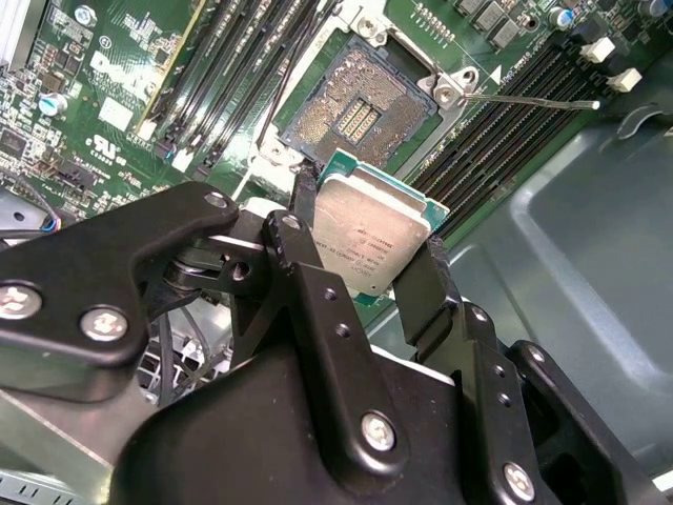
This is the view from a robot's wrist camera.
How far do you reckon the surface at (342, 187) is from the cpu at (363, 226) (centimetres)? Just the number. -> 1.6
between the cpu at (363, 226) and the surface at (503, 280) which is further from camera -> surface at (503, 280)
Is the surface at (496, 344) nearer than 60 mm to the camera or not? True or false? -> False.
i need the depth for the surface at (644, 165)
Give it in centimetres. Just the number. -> 17.2
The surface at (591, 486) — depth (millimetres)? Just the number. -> 86
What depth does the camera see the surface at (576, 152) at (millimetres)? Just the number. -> 206
